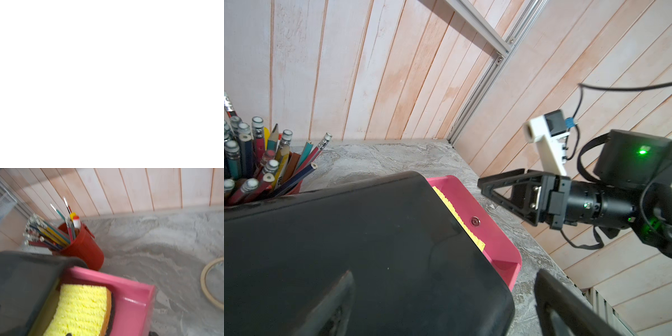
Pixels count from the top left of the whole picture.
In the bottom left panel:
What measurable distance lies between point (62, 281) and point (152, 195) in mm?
350

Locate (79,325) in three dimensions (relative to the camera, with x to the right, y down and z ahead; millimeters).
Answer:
(-35, 74, 149)

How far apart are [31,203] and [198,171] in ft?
2.251

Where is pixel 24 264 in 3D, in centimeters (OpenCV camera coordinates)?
(-12.5, 1.8, 20.4)

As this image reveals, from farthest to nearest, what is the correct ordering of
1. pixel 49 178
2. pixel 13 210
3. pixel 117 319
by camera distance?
pixel 13 210 → pixel 49 178 → pixel 117 319

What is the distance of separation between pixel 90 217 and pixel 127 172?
8.96 inches

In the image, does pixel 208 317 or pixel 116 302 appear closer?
pixel 116 302

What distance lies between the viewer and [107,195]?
48.6cm

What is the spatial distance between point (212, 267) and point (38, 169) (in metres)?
0.596

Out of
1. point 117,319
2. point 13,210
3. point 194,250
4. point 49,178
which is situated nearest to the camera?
point 117,319

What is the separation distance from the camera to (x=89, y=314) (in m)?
0.152

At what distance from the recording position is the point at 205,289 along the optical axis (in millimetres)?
246

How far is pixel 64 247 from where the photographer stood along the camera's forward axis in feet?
1.031

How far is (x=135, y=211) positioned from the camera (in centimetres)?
48.5

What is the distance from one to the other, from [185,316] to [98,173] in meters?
0.415

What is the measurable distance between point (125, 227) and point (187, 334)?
30.5cm

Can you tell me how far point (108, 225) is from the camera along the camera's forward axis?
1.623 feet

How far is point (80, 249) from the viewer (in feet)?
1.062

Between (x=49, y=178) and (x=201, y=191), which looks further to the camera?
(x=49, y=178)

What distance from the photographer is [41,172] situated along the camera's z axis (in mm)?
522

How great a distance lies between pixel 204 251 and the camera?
0.296 metres

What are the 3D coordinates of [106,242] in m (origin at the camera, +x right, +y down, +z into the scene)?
(-0.017, -0.029, 0.449)

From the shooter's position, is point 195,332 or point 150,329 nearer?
point 195,332
